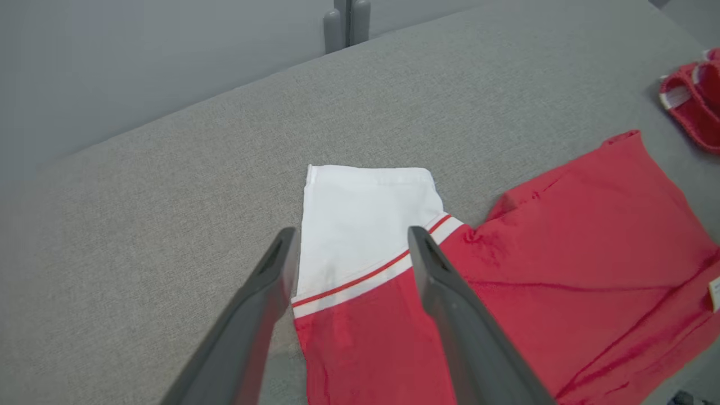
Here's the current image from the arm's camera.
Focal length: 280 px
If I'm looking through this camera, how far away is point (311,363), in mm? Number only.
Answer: 203
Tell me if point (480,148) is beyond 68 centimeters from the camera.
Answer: No.
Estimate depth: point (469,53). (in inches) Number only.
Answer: 13.4
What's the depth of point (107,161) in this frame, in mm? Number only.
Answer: 289
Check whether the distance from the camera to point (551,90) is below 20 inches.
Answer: Yes.
